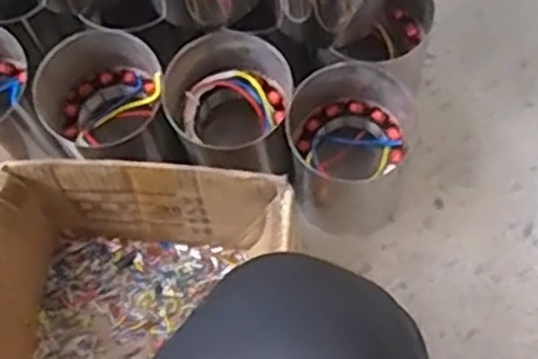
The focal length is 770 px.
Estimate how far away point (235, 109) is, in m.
0.759
